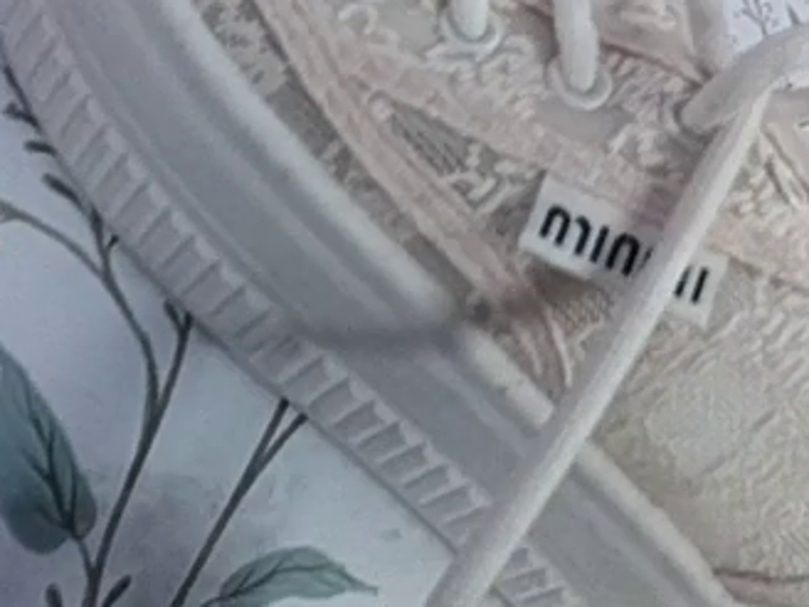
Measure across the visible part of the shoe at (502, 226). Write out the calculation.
Real size: about 8.0 cm
Edges: (321, 426), (684, 28)
Apparent size = sqrt((684 - 321)^2 + (426 - 28)^2) = 539 px
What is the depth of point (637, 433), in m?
0.102
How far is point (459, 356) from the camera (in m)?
0.104
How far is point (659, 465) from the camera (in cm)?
10.3
